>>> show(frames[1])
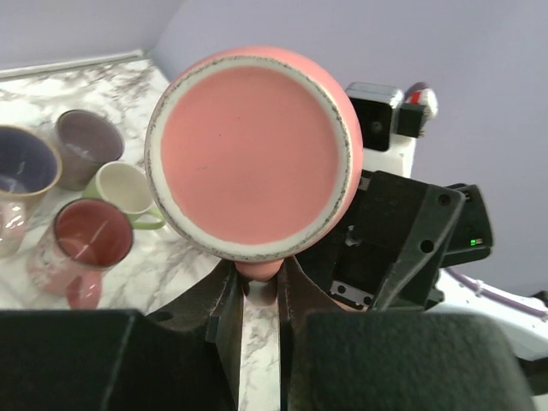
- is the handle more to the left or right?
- left
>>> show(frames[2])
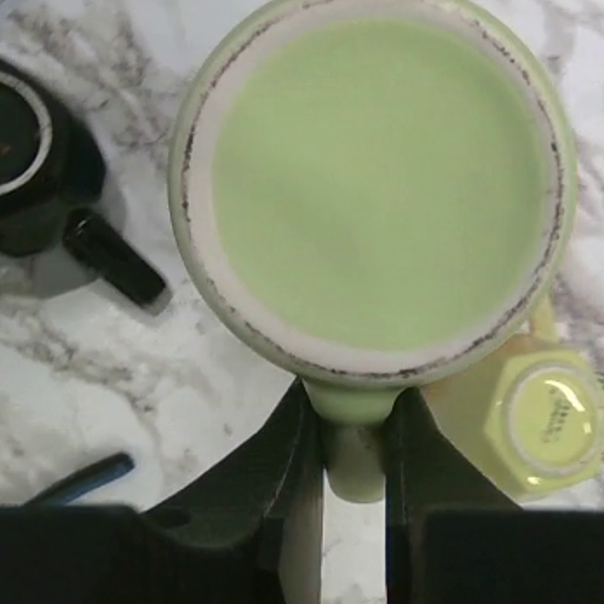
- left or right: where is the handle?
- left
